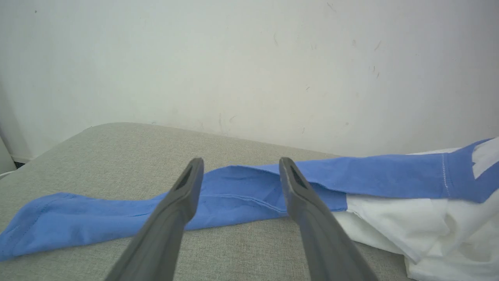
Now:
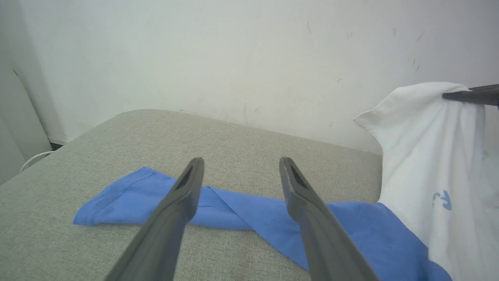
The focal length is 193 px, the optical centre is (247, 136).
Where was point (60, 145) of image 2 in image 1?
[22, 164]
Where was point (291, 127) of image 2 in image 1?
[266, 135]
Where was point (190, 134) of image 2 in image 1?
[161, 146]
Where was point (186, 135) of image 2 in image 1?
[156, 147]
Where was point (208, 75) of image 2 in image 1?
[181, 86]
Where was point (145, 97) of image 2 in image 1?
[116, 110]
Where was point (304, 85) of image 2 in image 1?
[275, 94]
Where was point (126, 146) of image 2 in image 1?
[91, 162]
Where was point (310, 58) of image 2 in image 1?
[280, 68]
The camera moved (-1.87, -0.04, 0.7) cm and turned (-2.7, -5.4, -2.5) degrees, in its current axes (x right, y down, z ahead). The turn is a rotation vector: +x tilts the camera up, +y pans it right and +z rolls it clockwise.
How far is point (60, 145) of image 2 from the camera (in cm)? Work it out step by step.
Match in image 1: (22, 164)
Lens distortion: too large to triangulate
Depth by eye: about 81.2 cm
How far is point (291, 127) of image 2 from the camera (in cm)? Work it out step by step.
Match in image 1: (266, 135)
Lens distortion: small
With the camera's turn undone = (266, 135) rotated by (2.7, 5.4, 2.5) degrees = (285, 127)
Shift in x = 285 - 291 = -6 px, too small to triangulate
Depth by eye: about 60.7 cm
